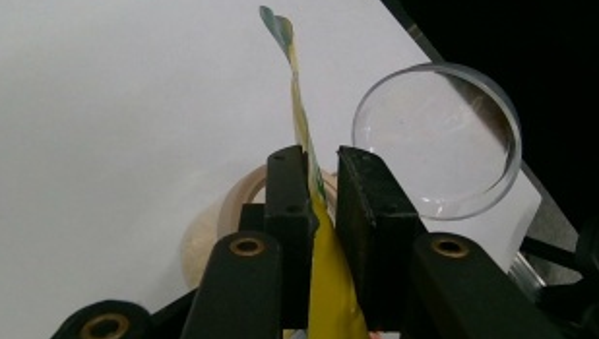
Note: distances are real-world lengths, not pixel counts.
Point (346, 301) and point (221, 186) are 226 mm apart.
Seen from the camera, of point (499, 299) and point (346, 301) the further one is point (346, 301).
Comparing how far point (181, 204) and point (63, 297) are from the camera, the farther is point (181, 204).
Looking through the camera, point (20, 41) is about 264 mm away.
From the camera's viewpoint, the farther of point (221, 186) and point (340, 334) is point (221, 186).
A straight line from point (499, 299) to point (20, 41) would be 310 mm long.
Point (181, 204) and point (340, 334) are 222 mm apart.
